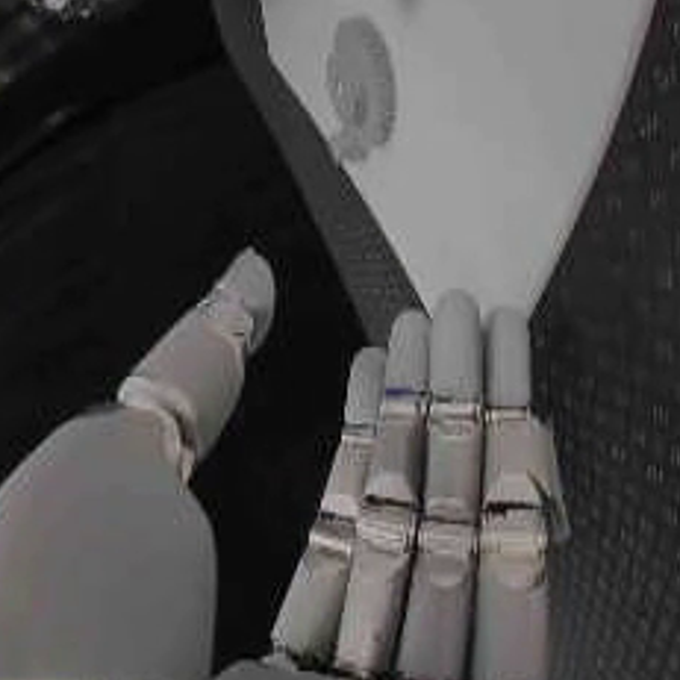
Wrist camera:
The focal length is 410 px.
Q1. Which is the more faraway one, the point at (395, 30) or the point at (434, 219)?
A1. the point at (434, 219)

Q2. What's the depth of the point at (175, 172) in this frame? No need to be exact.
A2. ~131cm

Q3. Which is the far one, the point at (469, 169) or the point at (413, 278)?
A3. the point at (413, 278)

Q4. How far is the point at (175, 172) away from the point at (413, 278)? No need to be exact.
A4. ~129cm

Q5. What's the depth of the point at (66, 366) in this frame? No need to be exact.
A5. ~94cm

